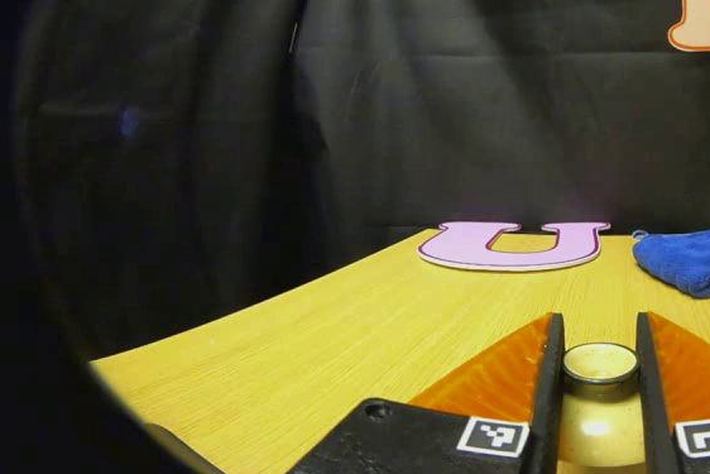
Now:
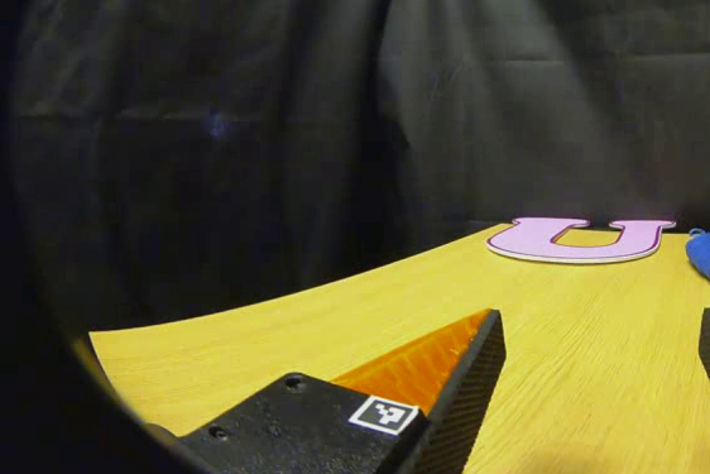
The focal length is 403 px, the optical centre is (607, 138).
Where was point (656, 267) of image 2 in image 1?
[604, 271]
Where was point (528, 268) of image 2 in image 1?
[470, 277]
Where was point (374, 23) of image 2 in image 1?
[296, 11]
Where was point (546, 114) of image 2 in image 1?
[473, 112]
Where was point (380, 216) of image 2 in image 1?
[299, 222]
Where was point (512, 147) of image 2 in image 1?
[436, 147]
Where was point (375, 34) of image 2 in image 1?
[296, 24]
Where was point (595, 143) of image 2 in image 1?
[525, 143]
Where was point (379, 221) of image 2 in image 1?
[298, 228]
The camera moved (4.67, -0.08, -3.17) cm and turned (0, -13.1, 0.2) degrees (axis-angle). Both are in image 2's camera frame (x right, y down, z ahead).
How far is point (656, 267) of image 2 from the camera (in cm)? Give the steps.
Same point in image 1: (604, 271)
Lens distortion: too large to triangulate
Estimated depth ≈ 53.9 cm
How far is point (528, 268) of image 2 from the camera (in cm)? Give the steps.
Same point in image 1: (470, 277)
Lens distortion: too large to triangulate
Estimated depth ≈ 53.6 cm
